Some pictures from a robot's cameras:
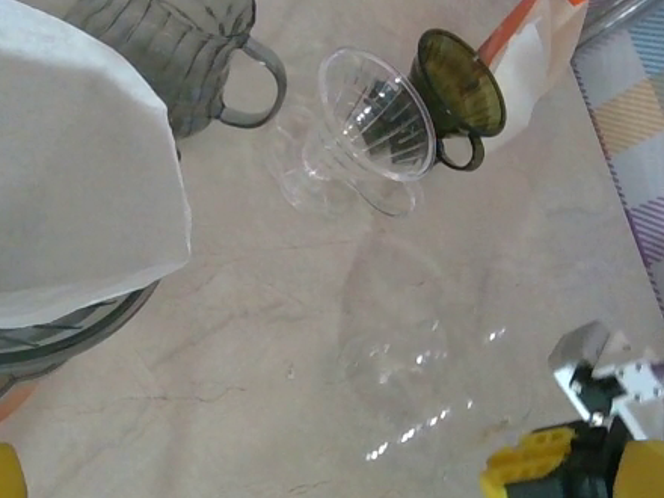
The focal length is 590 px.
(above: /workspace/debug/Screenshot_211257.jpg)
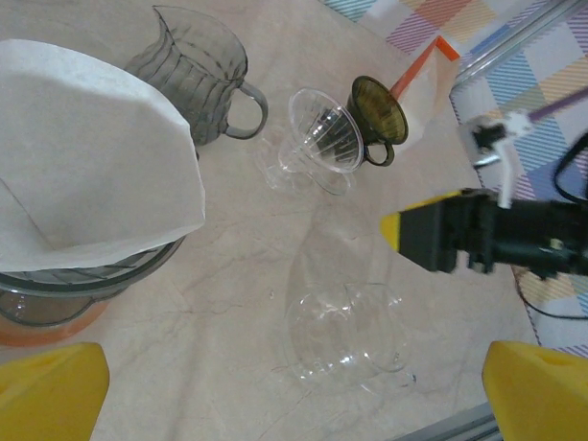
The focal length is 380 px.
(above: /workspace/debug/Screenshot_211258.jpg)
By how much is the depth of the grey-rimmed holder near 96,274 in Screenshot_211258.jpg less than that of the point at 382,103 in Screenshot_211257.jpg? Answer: 308 millimeters
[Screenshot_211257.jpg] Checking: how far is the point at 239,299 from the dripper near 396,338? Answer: 137 millimeters
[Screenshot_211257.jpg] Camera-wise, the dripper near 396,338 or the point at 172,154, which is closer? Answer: The point at 172,154
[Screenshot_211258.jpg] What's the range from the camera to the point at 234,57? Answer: 357 millimeters
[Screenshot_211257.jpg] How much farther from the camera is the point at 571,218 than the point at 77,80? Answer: 537 millimeters
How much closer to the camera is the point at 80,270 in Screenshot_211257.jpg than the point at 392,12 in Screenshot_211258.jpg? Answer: 558 millimeters
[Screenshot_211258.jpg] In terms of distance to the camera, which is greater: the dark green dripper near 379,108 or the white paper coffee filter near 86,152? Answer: The dark green dripper
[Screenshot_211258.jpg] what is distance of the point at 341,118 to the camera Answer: 443 millimeters
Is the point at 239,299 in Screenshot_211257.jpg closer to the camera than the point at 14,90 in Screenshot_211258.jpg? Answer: No
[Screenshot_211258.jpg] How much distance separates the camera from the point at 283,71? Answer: 538 millimeters
